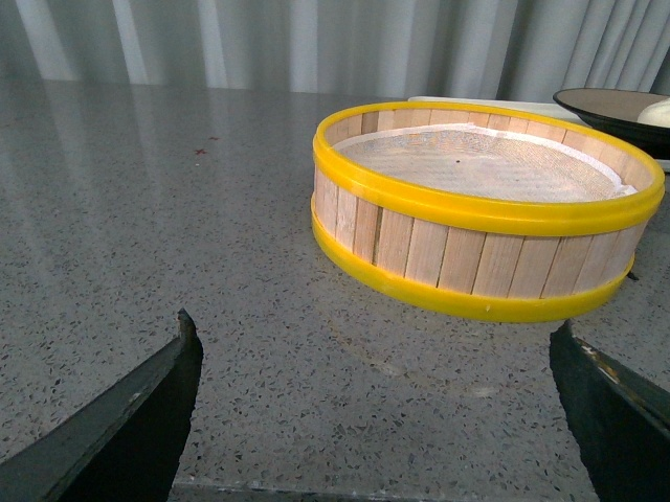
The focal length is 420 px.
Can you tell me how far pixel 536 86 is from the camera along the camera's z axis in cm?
71.4

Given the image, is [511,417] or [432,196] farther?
[432,196]

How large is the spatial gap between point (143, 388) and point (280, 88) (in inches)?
29.63

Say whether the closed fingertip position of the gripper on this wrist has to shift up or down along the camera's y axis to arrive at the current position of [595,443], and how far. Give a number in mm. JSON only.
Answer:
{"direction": "down", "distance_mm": 17}

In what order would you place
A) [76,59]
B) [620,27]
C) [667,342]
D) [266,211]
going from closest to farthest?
[667,342] < [266,211] < [620,27] < [76,59]

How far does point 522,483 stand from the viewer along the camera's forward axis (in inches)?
5.75

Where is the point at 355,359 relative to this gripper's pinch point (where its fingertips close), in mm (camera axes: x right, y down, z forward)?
(1, 26, 92)

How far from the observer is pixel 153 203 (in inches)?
12.86

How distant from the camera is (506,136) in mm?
366

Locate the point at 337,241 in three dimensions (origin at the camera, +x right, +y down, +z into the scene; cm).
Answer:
(0.2, -1.0, 25.2)

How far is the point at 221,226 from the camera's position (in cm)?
29.9

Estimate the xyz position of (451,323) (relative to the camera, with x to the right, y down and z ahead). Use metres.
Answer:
(0.061, 0.035, 0.219)

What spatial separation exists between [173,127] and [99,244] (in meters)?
0.294

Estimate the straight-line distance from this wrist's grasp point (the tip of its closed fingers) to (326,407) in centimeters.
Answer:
8.0

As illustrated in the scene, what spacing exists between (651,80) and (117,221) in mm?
843

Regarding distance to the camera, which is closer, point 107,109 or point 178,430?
point 178,430

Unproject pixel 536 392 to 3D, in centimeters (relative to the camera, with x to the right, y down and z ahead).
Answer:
(8.8, 5.9, 18.2)

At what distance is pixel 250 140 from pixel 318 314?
317 millimetres

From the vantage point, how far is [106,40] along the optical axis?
70.7cm

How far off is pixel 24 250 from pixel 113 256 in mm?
58

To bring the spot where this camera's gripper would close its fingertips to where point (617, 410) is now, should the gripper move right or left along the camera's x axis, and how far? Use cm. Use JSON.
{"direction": "right", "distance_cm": 4.5}

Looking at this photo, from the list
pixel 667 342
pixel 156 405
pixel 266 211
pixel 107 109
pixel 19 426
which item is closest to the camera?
pixel 156 405

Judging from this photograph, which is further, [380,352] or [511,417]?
[380,352]

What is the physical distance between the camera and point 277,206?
0.331 metres

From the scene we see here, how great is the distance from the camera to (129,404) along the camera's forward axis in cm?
7.2

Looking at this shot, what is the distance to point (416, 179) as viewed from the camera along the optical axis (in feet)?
1.045

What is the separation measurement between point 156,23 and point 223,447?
2.445ft
